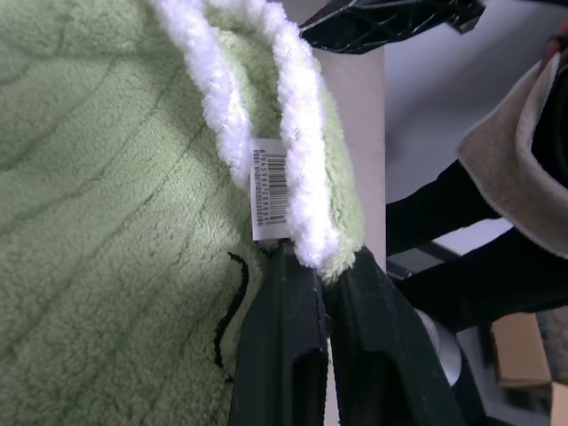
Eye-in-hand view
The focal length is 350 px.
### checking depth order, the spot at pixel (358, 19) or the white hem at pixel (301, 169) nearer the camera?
The white hem at pixel (301, 169)

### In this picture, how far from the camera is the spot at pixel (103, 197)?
0.083 meters

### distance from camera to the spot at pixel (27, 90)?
0.084 meters

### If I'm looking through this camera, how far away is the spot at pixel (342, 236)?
0.074 meters

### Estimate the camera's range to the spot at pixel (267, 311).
0.066 meters

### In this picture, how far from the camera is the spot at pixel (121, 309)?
0.075 meters

